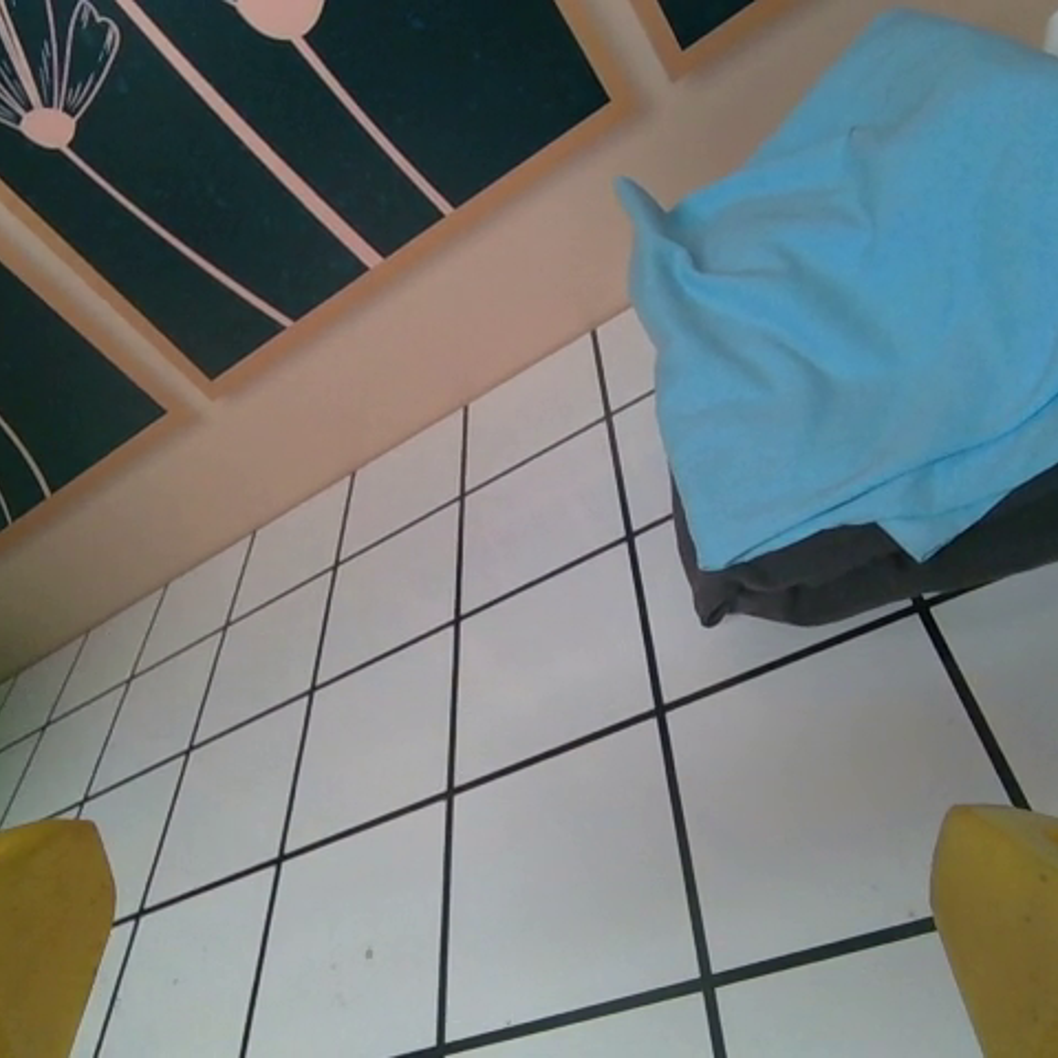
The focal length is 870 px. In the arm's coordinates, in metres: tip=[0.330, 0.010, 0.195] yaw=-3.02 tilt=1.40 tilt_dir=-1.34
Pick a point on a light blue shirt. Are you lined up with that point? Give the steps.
Light blue shirt: at (915, 287)
Going straight down, the gripper lands: below the image
Error right in the image ≈ 0.102 m
Error up in the image ≈ 0.240 m
Image right, in the arm's axes = (cos(yaw), sin(yaw)) = (cos(-3.02), sin(-3.02)) = (-0.993, -0.121)
Image up, in the arm's axes = (-sin(yaw), cos(yaw)) = (0.121, -0.993)
Move = error right × image right + error up × image up = 0.102 × (-0.993, -0.121) + 0.240 × (0.121, -0.993) = (-0.072, -0.251) m
Target = tip + move = (0.330, 0.010) + (-0.072, -0.251) = (0.258, -0.241) m
Distance to move = √((-0.072)² + (-0.251)²) = 0.261 m
Lined up (within 0.02 m)? 0.261 ≥ 0.02, so no
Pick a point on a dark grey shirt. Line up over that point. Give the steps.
Dark grey shirt: at (1050, 516)
Going straight down, the gripper lands: below the image
Error right in the image ≈ 0.097 m
Error up in the image ≈ 0.158 m
Image right, in the arm's axes = (cos(yaw), sin(yaw)) = (cos(-3.02), sin(-3.02)) = (-0.993, -0.121)
Image up, in the arm's axes = (-sin(yaw), cos(yaw)) = (0.121, -0.993)
Move = error right × image right + error up × image up = 0.097 × (-0.993, -0.121) + 0.158 × (0.121, -0.993) = (-0.077, -0.169) m
Target = tip + move = (0.330, 0.010) + (-0.077, -0.169) = (0.253, -0.159) m
Distance to move = √((-0.077)² + (-0.169)²) = 0.186 m
Lined up before moving (within 0.02 m)? 0.186 ≥ 0.02, so no
